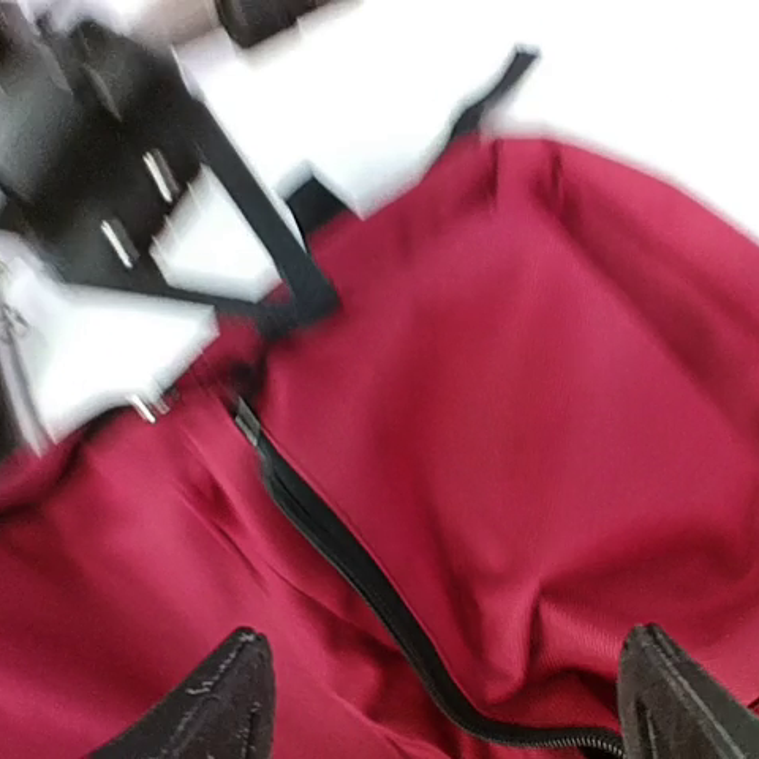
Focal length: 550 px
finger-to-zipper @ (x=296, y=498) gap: 9.2 cm
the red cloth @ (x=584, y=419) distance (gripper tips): 11.8 cm
